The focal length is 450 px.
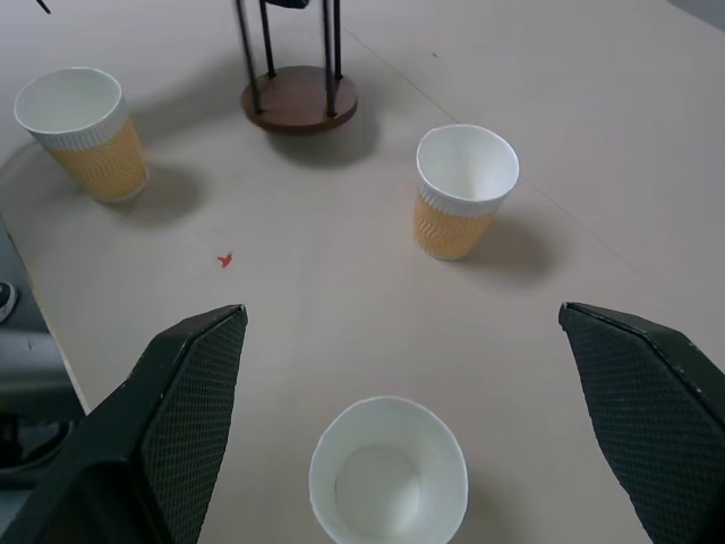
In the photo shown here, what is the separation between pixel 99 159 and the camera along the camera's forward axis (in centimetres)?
33.5

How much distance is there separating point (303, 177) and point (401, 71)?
185mm

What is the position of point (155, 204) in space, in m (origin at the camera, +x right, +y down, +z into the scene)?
(-0.170, -0.057, 0.376)

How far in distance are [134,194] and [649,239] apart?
44.6 cm

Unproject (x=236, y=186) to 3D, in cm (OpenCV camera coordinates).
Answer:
(-10.5, -7.5, 38.9)

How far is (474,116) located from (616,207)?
16.3 centimetres

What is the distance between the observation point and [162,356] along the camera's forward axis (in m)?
0.071

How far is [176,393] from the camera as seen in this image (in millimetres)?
66

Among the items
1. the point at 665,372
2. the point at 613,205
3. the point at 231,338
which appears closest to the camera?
the point at 665,372

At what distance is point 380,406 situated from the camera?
230mm

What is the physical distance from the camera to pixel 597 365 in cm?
8.9

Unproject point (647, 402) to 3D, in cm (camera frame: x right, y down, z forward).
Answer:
(4.8, 2.1, 7.3)

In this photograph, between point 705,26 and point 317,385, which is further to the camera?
point 705,26

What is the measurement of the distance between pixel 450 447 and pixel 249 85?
1.210 ft

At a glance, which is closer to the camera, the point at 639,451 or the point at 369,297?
the point at 639,451

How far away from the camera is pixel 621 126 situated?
464 millimetres

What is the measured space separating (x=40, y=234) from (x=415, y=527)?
0.355 meters

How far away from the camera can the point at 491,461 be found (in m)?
0.287

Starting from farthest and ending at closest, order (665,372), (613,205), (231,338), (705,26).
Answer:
1. (705,26)
2. (613,205)
3. (231,338)
4. (665,372)

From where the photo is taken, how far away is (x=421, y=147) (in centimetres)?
31.6

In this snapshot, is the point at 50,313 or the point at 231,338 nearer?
the point at 231,338

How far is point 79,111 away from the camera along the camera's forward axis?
1.127 feet

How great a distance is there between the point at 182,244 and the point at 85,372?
0.115 metres
